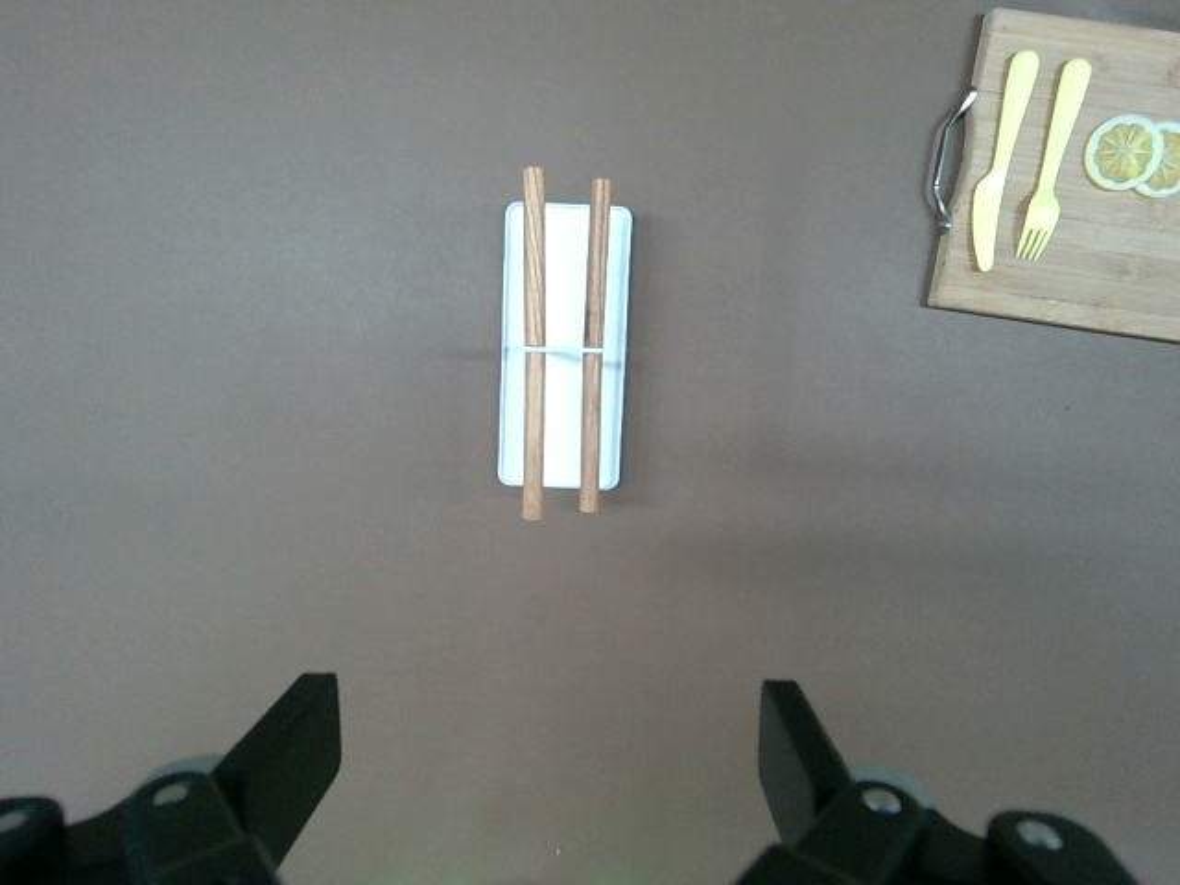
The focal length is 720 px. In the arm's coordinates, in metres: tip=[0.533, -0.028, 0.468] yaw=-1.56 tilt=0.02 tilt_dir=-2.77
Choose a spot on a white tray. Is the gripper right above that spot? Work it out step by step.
White tray: at (566, 345)
Spot straight below the gripper: (580, 481)
Offset right in the picture: about -0.008 m
Offset up in the picture: about 0.102 m
Picture right, in the arm's axes = (cos(yaw), sin(yaw)) = (cos(-1.56), sin(-1.56)) = (0.011, -1.000)
Picture up, in the arm's axes = (-sin(yaw), cos(yaw)) = (1.000, 0.011)
Move = offset right * picture right + offset up * picture up = -0.008 * (0.011, -1.000) + 0.102 * (1.000, 0.011) = (0.102, 0.009) m
New position = tip + move = (0.533, -0.028) + (0.102, 0.009) = (0.635, -0.019) m
Length of the move = sqrt(0.102^2 + 0.009^2) = 0.102 m
Lined up (within 0.02 m)? 0.102 >= 0.02, so no
